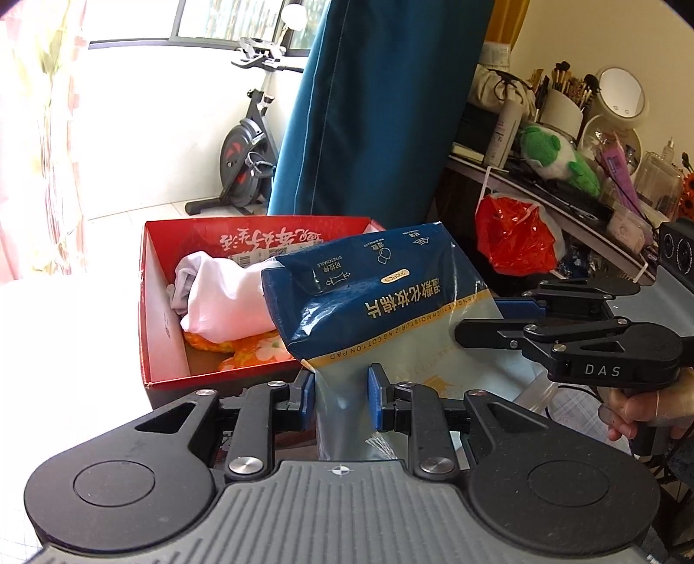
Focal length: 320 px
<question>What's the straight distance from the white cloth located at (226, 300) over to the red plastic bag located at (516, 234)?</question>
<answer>0.452 metres.</answer>
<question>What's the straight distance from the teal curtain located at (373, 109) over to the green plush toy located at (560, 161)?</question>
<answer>0.387 metres.</answer>
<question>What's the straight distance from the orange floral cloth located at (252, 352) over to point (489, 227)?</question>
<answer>0.407 metres.</answer>
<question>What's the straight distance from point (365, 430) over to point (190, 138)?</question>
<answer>2.028 metres.</answer>
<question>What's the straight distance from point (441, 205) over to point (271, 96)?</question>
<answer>1.242 metres.</answer>
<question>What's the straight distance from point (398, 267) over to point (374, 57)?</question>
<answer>0.408 metres.</answer>
